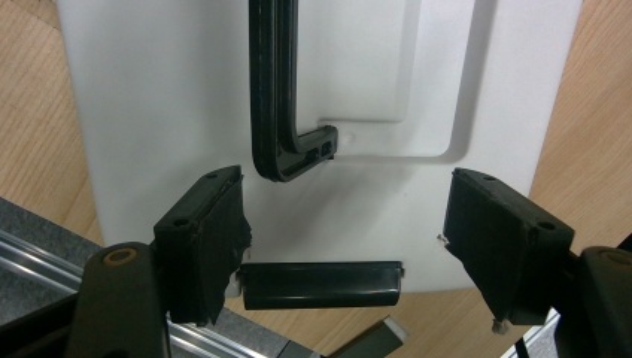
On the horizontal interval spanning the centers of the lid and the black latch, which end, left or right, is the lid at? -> left
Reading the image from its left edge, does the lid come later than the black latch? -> no
